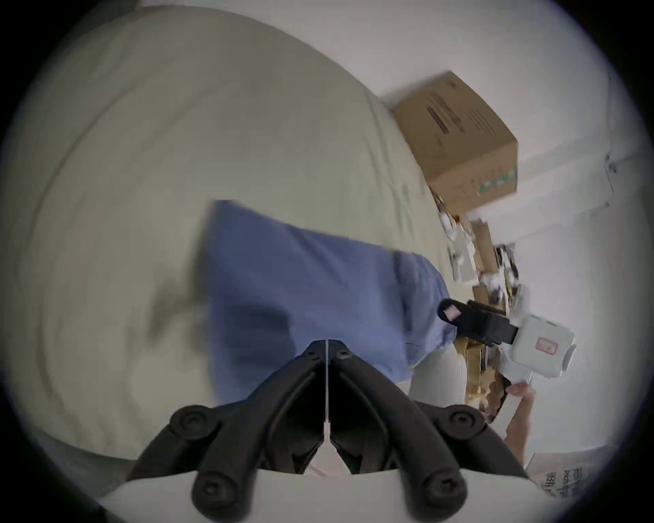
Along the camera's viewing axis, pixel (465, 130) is 0.594 metres out.
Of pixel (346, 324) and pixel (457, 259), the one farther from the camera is pixel (457, 259).
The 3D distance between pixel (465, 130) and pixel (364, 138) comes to 0.665 metres.
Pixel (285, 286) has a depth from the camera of 0.150 metres.
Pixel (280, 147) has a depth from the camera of 0.195 metres.
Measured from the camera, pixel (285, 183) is 0.187 metres away.
